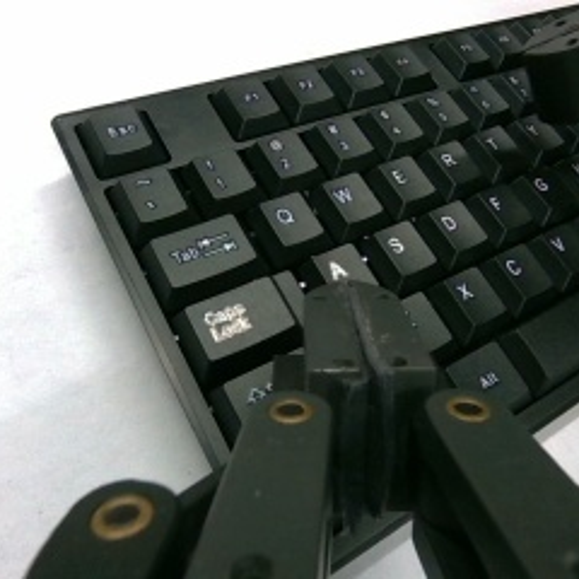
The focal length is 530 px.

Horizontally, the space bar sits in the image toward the right.
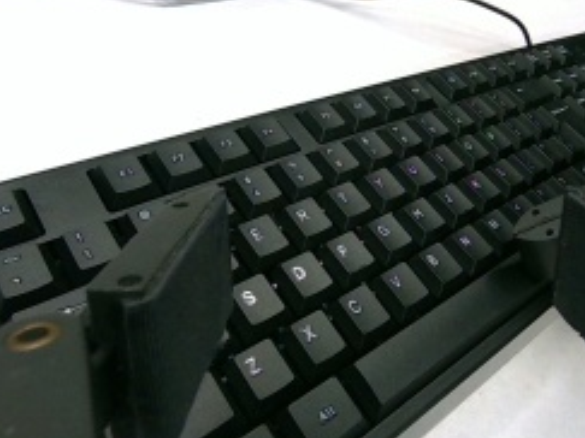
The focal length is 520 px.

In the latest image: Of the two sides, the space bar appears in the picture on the right.
